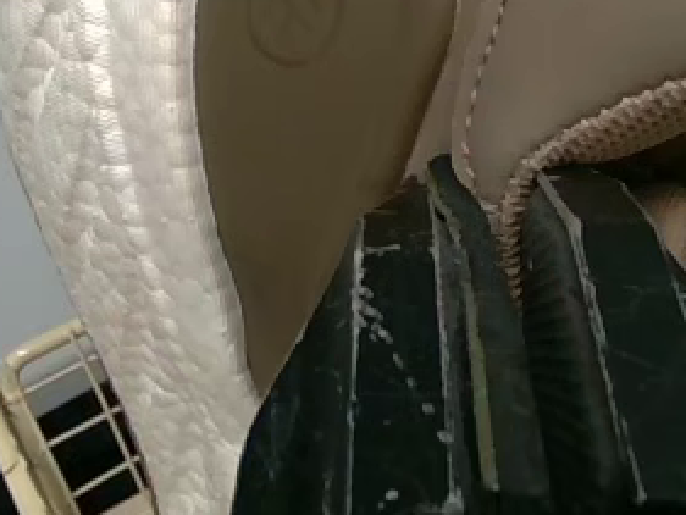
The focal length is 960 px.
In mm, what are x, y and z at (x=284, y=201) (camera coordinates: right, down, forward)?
(-7, -7, 119)

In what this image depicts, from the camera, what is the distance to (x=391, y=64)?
10.3 centimetres

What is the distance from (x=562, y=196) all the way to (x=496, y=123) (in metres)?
0.013

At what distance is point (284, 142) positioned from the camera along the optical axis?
116 mm

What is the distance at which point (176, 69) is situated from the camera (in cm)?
12.4

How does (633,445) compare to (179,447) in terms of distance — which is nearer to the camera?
(633,445)

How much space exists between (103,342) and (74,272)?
12mm

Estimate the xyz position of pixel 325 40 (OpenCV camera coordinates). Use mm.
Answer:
(-2, -26, 110)

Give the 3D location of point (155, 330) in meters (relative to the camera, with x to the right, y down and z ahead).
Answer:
(-0.026, 0.010, 0.138)

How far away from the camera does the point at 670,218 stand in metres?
0.100

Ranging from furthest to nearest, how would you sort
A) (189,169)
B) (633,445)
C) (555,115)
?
1. (189,169)
2. (555,115)
3. (633,445)

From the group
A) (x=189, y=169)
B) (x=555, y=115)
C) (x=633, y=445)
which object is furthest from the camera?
(x=189, y=169)

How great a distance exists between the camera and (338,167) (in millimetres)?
112

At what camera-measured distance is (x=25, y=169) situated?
145 mm

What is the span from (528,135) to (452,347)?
1.20 inches

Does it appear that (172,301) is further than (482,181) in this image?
Yes

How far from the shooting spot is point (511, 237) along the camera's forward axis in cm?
9.0

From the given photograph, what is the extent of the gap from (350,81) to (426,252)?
0.038m

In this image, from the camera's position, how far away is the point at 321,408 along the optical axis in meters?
0.066

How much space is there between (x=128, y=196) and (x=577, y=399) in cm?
8.2

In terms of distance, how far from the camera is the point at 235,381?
13.3 centimetres

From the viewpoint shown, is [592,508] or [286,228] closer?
[592,508]
